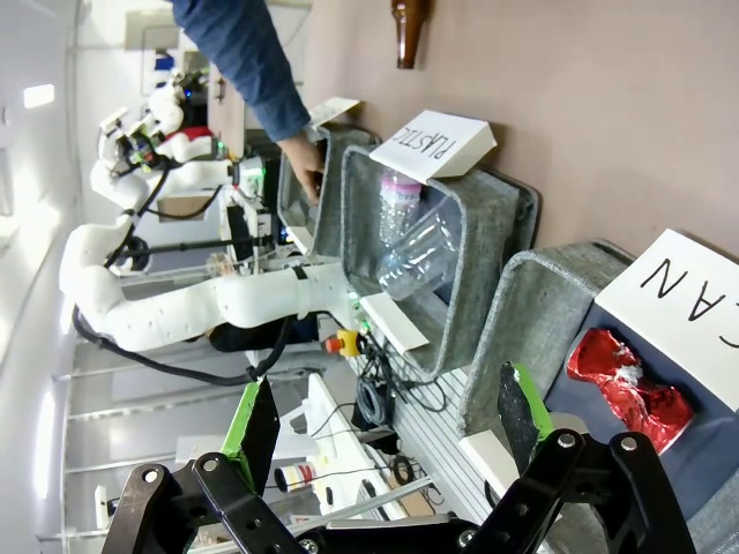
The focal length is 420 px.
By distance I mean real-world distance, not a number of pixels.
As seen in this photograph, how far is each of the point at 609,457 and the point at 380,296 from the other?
52.3 cm

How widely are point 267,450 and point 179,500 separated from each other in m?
0.040

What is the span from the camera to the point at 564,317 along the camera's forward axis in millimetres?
323

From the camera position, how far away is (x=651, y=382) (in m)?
0.253

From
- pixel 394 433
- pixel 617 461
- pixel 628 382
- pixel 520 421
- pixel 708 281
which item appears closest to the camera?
pixel 617 461

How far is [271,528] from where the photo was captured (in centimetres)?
7.5

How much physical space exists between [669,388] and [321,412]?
110.3cm

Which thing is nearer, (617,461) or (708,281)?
(617,461)

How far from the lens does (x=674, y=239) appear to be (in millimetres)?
206

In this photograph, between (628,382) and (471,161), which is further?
(471,161)

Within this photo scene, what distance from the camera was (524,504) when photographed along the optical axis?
7.5cm

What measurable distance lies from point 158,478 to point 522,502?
3.36 inches

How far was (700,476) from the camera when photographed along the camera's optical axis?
0.727 feet

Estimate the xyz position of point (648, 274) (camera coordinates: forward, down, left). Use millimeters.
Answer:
(205, -9, -166)

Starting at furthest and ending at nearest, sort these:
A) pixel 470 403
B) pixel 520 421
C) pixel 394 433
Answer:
pixel 394 433 > pixel 470 403 > pixel 520 421

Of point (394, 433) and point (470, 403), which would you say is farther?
point (394, 433)

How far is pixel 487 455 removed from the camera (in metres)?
0.377

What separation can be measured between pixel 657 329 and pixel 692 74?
0.596ft

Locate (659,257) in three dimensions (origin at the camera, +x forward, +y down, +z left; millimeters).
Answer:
(205, -19, -177)

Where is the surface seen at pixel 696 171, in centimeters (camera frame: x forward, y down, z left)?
(21.3, -8.1, -23.0)

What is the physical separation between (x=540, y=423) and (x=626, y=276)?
0.154 meters

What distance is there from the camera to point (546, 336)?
13.47 inches

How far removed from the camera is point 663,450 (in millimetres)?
227
